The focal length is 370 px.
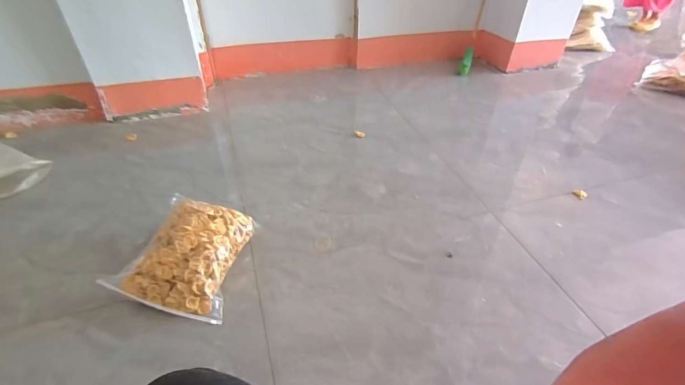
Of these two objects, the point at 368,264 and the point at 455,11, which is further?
the point at 455,11

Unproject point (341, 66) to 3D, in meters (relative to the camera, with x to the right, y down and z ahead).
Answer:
(-0.003, -0.759, 2.230)

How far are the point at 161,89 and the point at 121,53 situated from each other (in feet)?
0.661

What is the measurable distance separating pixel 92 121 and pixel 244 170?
797mm

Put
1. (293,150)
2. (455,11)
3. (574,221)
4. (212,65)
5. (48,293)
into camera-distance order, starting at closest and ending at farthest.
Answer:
(48,293)
(574,221)
(293,150)
(212,65)
(455,11)

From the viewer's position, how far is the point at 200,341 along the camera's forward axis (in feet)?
2.916

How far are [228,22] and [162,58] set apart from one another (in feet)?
1.571

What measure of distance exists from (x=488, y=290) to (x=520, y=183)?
550 mm

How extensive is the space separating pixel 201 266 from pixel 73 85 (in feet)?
4.615

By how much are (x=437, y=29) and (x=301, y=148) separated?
4.534 ft

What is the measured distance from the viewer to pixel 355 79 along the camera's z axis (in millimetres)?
2123

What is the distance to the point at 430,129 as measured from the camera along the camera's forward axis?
1.725m

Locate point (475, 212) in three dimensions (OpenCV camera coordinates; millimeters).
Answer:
(461, 71, 1246)

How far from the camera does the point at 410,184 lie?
53.24 inches

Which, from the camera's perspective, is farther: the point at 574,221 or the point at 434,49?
the point at 434,49

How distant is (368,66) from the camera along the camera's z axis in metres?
2.414

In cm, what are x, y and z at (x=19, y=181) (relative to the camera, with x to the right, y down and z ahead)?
(-110.0, -3.6, 130.8)

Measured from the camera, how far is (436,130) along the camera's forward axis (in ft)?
5.652

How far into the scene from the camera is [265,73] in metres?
2.156

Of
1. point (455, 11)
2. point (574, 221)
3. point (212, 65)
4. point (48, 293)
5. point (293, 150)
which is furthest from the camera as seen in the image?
point (455, 11)

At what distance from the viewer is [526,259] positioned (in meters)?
1.069

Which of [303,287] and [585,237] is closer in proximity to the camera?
[303,287]

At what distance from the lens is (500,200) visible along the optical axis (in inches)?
50.97
